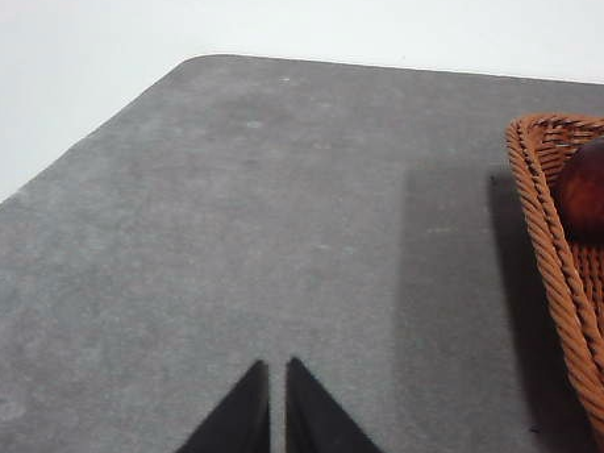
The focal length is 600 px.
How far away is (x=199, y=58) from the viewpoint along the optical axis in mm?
763

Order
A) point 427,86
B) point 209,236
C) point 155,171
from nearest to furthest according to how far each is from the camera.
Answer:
point 209,236, point 155,171, point 427,86

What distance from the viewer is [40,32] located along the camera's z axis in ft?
2.48

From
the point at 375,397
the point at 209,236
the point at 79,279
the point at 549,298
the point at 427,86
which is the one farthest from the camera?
the point at 427,86

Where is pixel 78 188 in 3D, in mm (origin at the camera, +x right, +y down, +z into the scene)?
(-163, -27, 431)

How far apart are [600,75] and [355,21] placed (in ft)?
0.94

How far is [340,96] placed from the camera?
0.65 m

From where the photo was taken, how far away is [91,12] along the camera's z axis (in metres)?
0.74

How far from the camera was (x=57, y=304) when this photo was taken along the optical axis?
0.32 m

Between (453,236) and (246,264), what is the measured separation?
139 mm

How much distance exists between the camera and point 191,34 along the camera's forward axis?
727 mm

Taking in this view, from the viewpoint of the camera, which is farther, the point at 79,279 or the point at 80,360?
the point at 79,279

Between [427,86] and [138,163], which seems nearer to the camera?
[138,163]

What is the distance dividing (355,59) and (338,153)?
0.26 meters

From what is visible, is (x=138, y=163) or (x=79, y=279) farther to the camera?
(x=138, y=163)

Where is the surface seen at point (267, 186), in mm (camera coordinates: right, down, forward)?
(-26, -30, 449)

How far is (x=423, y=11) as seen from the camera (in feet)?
2.26

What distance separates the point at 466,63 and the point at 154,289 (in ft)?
1.70

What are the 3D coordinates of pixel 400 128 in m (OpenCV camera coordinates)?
(0.092, -0.092, 0.567)

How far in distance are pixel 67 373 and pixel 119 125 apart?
12.86 inches

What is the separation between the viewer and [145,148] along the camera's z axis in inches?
19.72

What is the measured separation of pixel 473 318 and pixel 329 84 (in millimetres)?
428

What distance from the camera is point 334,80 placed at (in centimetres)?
70.2
